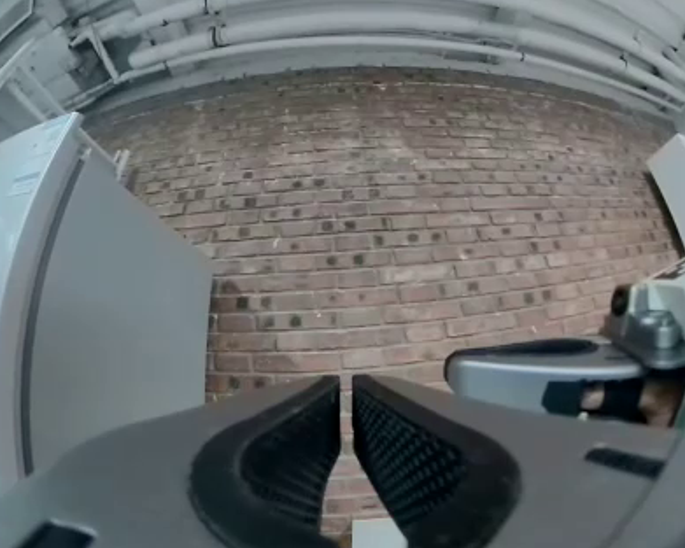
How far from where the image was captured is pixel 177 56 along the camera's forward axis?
2.876ft

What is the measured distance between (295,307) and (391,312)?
0.282 metres

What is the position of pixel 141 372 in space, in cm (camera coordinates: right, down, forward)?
(-36.7, 19.0, 41.0)

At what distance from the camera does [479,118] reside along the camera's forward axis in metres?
0.985

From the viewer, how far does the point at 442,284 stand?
2.579ft

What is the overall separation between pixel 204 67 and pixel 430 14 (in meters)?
1.248

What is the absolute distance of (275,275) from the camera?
80.1cm

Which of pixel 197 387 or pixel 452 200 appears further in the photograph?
pixel 452 200

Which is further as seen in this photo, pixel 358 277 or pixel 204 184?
pixel 204 184

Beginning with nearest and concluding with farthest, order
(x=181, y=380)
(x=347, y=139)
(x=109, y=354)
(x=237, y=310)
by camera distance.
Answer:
(x=109, y=354) → (x=181, y=380) → (x=237, y=310) → (x=347, y=139)

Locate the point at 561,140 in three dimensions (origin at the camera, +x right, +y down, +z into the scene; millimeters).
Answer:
(1066, -612, 958)

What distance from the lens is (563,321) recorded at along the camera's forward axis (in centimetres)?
74.0

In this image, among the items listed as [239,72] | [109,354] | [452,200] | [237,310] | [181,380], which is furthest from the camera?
[239,72]

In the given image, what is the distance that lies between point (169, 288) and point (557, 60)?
212.3cm

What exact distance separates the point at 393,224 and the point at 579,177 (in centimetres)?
93.3

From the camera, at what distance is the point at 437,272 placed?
796mm

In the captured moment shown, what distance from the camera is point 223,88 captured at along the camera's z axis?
107.4cm

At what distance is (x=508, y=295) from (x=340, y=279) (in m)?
0.541

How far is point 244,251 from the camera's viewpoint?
0.824 metres

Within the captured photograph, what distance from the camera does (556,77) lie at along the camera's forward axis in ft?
3.580

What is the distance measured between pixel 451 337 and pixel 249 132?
1.077 meters

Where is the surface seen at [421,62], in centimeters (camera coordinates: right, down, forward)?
(42.6, -111.2, 110.4)

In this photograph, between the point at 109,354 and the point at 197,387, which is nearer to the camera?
the point at 109,354
